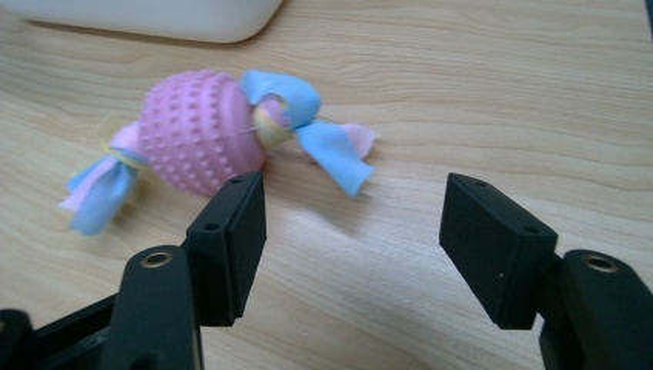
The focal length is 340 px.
closer one? the point at (91, 215) / the point at (364, 37)
Use a full sentence. Looking at the point at (91, 215) and the point at (364, 37), what sits nearer the lens is the point at (91, 215).
I want to know how far the pink bumpy toy at (202, 141) is from the camera. Roughly is fine. Use a full sentence. The image puts the pink bumpy toy at (202, 141) at a depth of 132 millimetres.
